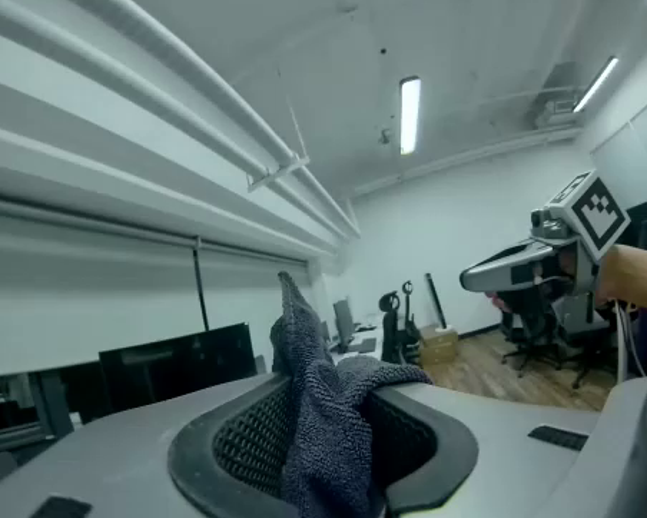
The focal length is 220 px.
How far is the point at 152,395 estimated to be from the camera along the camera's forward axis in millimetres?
442

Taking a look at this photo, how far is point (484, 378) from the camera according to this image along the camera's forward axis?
1834 millimetres

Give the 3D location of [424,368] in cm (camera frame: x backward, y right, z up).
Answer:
(-261.6, 138.6, -148.0)

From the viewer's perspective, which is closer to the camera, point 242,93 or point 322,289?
point 242,93

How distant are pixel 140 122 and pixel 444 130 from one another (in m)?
3.71

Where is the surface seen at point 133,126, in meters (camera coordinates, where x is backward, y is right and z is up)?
(-0.676, -0.818, 0.592)

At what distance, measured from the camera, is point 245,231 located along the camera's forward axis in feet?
4.97

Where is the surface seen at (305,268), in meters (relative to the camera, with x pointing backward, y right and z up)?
(-2.903, -0.240, -0.125)

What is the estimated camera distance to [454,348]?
101.73 inches

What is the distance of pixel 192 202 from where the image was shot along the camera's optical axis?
3.620 feet

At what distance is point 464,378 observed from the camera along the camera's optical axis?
6.548ft

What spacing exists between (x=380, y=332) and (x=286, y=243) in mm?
1345

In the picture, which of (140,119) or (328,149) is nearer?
(140,119)

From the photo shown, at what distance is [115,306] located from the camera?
28.29 inches

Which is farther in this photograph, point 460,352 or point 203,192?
point 460,352

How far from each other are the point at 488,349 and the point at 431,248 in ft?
5.64

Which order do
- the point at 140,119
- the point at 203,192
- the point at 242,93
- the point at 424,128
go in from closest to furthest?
the point at 140,119 → the point at 203,192 → the point at 242,93 → the point at 424,128

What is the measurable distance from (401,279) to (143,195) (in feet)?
11.02

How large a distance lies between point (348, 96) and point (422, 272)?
2673 mm

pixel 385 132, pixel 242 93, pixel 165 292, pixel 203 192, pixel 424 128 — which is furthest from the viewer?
pixel 424 128

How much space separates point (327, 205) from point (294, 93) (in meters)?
1.29

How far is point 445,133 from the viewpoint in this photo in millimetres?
2936

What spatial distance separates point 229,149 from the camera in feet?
3.14
